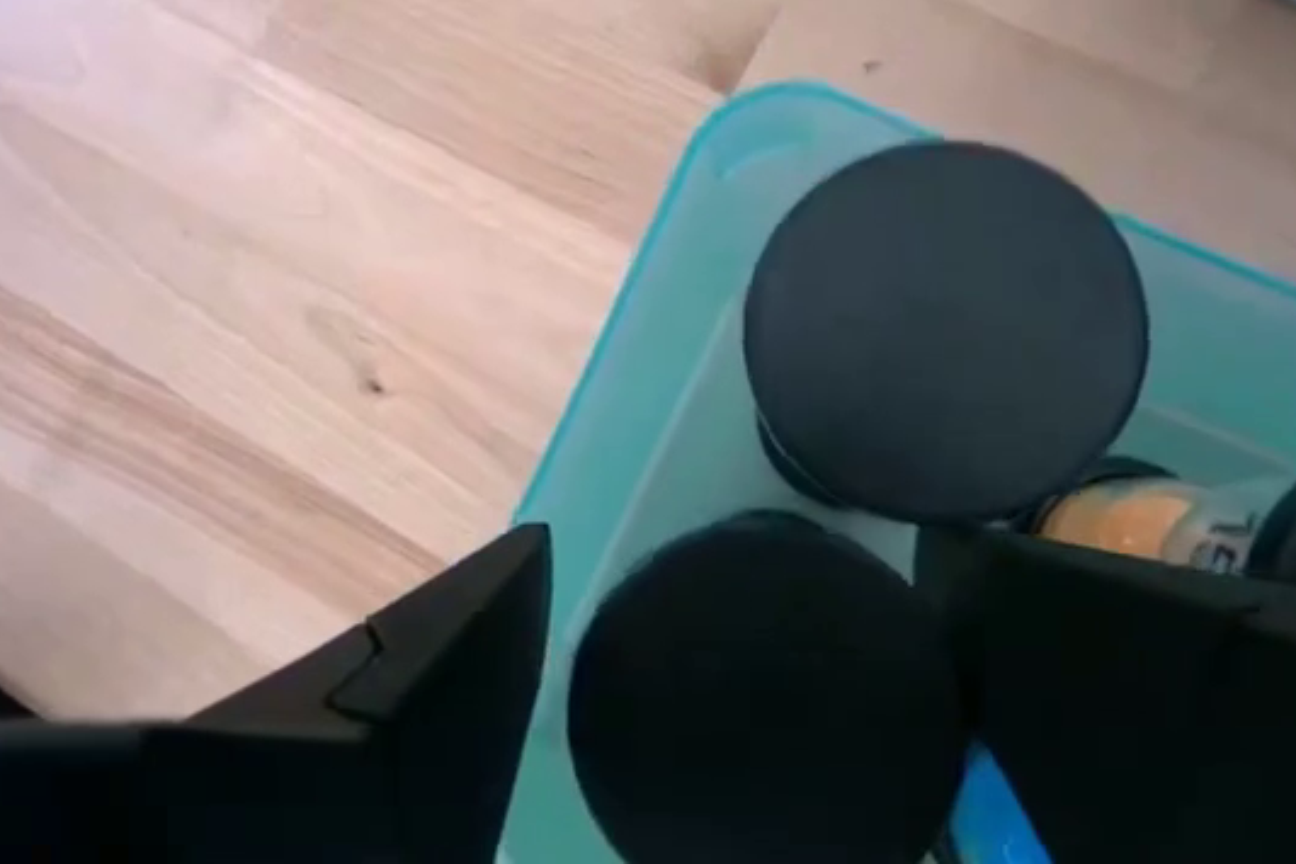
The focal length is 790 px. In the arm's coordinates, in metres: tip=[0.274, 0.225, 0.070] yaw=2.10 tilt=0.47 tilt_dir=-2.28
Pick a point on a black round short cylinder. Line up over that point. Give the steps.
Black round short cylinder: pixel (758, 697)
Going straight down, the gripper lands at: (745, 559)
Error right in the picture ~ 0.003 m
Error up in the picture ~ -0.012 m
Picture right, in the arm's axes = (cos(yaw), sin(yaw)) = (cos(2.10), sin(2.10)) = (-0.505, 0.863)
Picture up, in the arm's axes = (-sin(yaw), cos(yaw)) = (-0.863, -0.505)
Move = error right * picture right + error up * picture up = 0.003 * (-0.505, 0.863) + (-0.012) * (-0.863, -0.505) = (0.009, 0.009) m
New position = tip + move = (0.274, 0.225) + (0.009, 0.009) = (0.283, 0.234) m
Distance to move = sqrt(0.009**2 + 0.009**2) = 0.013 m
Lined up before the move (within 0.02 m)? 0.013 < 0.02, so yes
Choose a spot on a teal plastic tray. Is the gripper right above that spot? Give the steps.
Teal plastic tray: pixel (627, 428)
Going straight down, the gripper lands at: (745, 559)
Error right in the picture ~ -0.036 m
Error up in the picture ~ 0.026 m
Picture right, in the arm's axes = (cos(yaw), sin(yaw)) = (cos(2.10), sin(2.10)) = (-0.505, 0.863)
Picture up, in the arm's axes = (-sin(yaw), cos(yaw)) = (-0.863, -0.505)
Move = error right * picture right + error up * picture up = -0.036 * (-0.505, 0.863) + 0.026 * (-0.863, -0.505) = (-0.004, -0.044) m
New position = tip + move = (0.274, 0.225) + (-0.004, -0.044) = (0.270, 0.181) m
Distance to move = sqrt((-0.004)**2 + (-0.044)**2) = 0.044 m
Lined up (within 0.02 m)? 0.044 >= 0.02, so no
